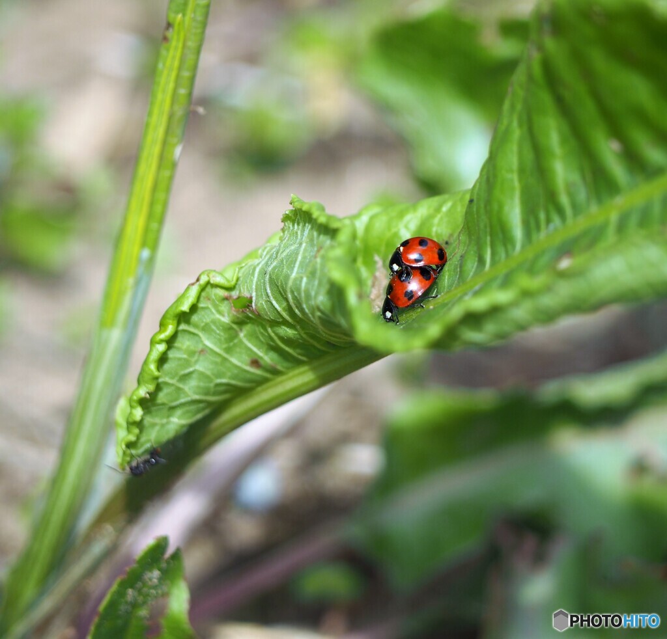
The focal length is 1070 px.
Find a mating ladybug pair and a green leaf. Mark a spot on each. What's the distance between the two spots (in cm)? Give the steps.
Mating ladybug pair: pixel (412, 274), depth ≈ 11.8 cm
Green leaf: pixel (238, 332), depth ≈ 11.4 cm
Offset across the image ≈ 2.0 cm
Depth offset = 11.8 - 11.4 = 0.4 cm
Distance = sqrt(offset across the image^2 + depth offset^2) = sqrt(2.0^2 + 0.4^2) = 2.0 cm
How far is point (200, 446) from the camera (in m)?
0.124
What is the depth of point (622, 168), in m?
0.107
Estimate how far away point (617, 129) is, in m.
0.108
